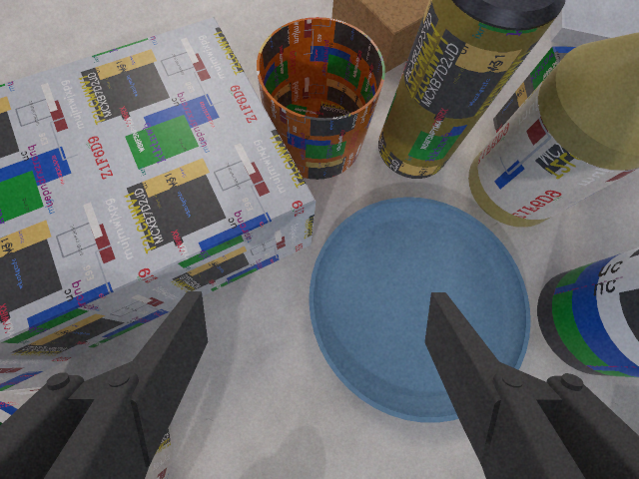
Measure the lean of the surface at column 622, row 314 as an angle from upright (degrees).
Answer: 0
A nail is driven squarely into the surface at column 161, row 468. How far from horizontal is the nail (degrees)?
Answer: 0
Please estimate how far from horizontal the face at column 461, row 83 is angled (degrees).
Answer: 90
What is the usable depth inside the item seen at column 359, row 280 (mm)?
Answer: 9
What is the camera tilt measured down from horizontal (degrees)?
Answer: 71
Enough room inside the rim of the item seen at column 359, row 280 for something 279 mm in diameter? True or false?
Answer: false
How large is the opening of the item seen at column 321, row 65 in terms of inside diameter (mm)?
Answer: 70
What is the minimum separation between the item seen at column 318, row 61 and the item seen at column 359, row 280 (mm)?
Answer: 34
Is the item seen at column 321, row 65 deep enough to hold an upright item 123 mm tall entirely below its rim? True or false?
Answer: false
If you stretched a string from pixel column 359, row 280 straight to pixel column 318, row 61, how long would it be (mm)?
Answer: 152
